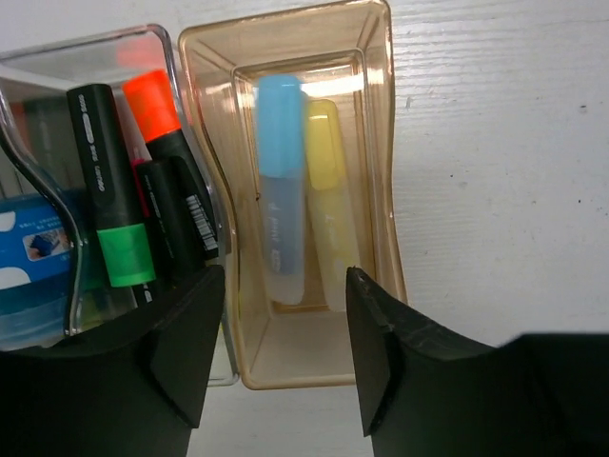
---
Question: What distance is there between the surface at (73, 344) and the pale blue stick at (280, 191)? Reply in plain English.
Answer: Somewhere around 13.5 centimeters.

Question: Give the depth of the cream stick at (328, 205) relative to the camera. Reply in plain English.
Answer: The cream stick at (328, 205) sits about 21.6 centimeters away.

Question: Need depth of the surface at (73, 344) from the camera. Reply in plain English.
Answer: The depth is 7.2 centimeters.

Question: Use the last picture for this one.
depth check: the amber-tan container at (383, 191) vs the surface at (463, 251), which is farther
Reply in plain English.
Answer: the surface at (463, 251)

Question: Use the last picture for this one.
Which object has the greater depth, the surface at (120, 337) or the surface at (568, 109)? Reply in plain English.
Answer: The surface at (568, 109) is the more distant one.

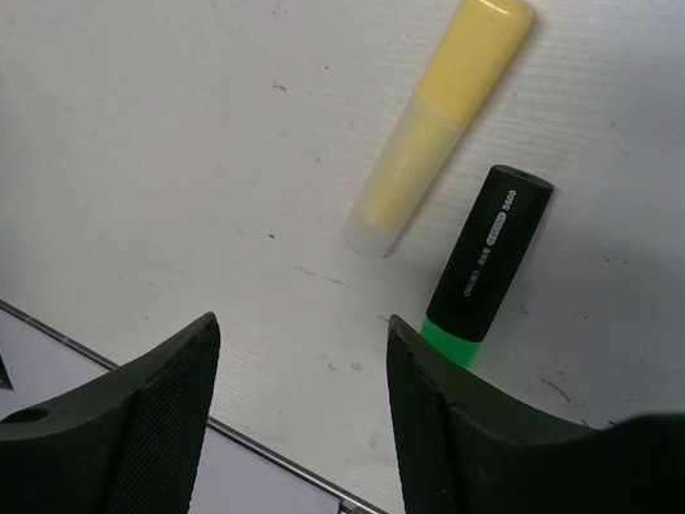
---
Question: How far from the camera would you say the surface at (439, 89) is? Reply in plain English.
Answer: Somewhere near 17.9 centimeters.

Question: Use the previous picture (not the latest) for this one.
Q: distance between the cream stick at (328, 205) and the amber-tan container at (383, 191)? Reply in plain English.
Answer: Somewhere around 4.7 centimeters.

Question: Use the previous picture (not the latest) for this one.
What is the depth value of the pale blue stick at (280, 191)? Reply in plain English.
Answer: I'd estimate 19.6 centimeters.

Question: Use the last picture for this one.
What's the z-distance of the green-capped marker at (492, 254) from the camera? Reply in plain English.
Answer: Close to 19.7 centimeters.

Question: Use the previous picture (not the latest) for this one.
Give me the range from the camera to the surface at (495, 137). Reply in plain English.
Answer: I'd say 20.0 centimeters.

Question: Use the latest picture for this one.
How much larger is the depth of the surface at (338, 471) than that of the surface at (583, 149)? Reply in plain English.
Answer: It's 14.3 centimeters farther away.

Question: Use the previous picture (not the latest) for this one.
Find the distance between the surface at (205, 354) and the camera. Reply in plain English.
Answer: I'd estimate 12.2 centimeters.

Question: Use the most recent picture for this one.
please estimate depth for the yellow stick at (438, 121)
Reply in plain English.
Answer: About 18.4 centimeters.

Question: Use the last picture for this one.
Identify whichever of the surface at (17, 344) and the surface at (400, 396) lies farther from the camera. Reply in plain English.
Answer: I think the surface at (17, 344).

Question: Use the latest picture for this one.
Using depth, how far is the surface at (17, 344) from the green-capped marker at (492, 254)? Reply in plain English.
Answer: It's about 48.7 centimeters.

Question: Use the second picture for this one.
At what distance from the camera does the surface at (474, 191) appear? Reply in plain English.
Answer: Maybe 20.5 centimeters.

